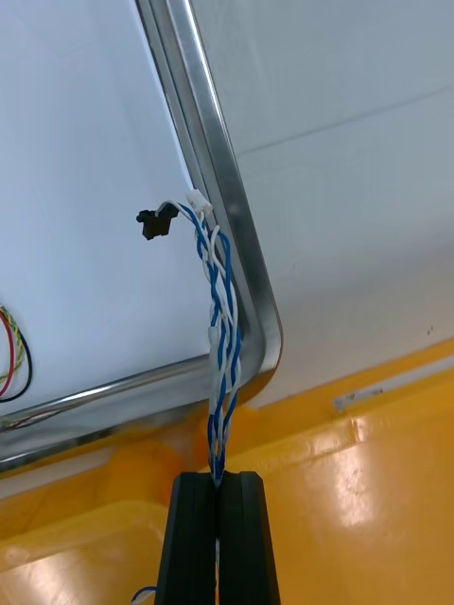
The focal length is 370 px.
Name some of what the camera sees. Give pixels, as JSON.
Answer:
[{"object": "cable", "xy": [219, 322]}]

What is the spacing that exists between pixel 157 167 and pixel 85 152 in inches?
1.57

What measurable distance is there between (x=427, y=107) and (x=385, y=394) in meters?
0.169

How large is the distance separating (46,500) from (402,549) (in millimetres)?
255

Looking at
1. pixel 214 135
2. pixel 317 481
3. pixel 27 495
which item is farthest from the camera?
pixel 317 481

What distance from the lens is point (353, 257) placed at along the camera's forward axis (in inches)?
9.09

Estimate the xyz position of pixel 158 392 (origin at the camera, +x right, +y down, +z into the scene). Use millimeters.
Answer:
(-36, 54, 221)

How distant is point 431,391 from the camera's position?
0.660 ft

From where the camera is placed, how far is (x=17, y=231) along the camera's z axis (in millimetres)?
210

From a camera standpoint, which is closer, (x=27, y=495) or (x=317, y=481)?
(x=27, y=495)

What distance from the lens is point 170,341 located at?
0.229 m

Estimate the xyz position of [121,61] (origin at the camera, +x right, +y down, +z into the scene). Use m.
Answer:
(-0.052, -0.128, 0.196)

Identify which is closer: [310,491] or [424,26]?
[424,26]

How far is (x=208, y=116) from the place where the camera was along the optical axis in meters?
0.179

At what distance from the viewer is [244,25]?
200 millimetres

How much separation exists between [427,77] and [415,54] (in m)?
0.014

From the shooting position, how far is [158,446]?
242mm

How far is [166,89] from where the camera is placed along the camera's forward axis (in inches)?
7.82
